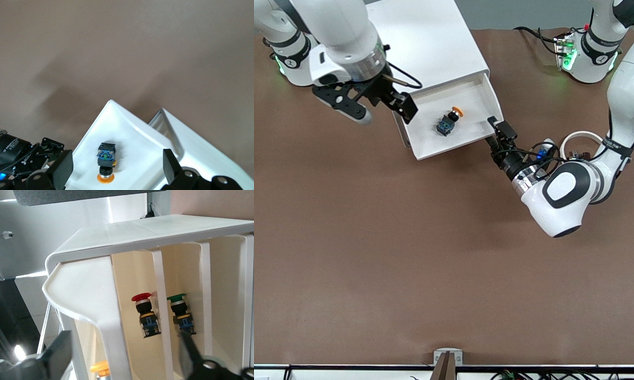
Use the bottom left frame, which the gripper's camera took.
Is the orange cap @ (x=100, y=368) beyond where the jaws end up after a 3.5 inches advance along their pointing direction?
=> no
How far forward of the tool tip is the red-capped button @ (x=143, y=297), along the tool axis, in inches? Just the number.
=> 9.1
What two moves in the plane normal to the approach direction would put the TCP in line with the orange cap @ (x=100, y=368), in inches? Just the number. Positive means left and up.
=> (1.1, -1.9)
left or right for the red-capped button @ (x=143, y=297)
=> right
